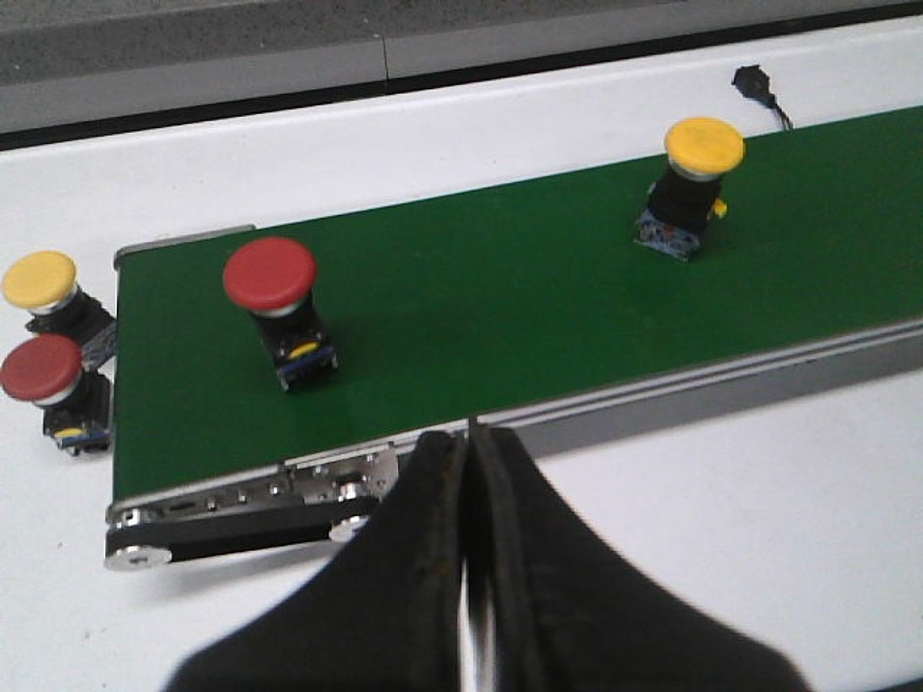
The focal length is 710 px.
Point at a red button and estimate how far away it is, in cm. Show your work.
Location: (270, 273)
Endpoints: (224, 273), (315, 273)
Apparent size = 315 - 224 = 91 px
Actual size ≈ 3.7 cm
Distance = focal length · actual size / apparent size = 710 · 3.7 / 91 = 28.9 cm
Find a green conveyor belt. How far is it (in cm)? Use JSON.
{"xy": [505, 296], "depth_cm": 38.2}
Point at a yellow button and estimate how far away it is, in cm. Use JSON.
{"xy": [39, 280], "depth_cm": 38.2}
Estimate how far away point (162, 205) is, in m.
0.511
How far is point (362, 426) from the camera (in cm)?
34.0
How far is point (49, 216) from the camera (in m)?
0.504
